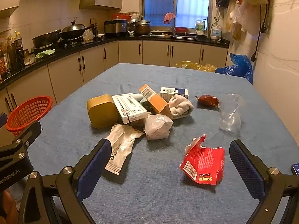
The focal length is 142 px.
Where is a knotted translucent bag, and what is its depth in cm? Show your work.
Location: (158, 126)
Edge pixels: (144, 125), (169, 130)
Apparent size = √((169 − 144)² + (130 − 125)²) = 25 px
True size ≈ 4.7 cm
Distance from the camera = focal length × true size / apparent size = 142 × 4.7 / 25 = 26.7 cm
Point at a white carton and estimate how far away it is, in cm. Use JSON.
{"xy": [129, 109], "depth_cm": 27.4}
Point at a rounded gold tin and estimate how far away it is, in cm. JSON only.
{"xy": [101, 111], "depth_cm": 26.7}
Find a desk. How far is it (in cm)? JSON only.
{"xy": [150, 205], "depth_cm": 15.4}
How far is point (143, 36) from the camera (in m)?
1.66
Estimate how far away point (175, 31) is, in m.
1.96
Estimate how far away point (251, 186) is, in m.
0.07
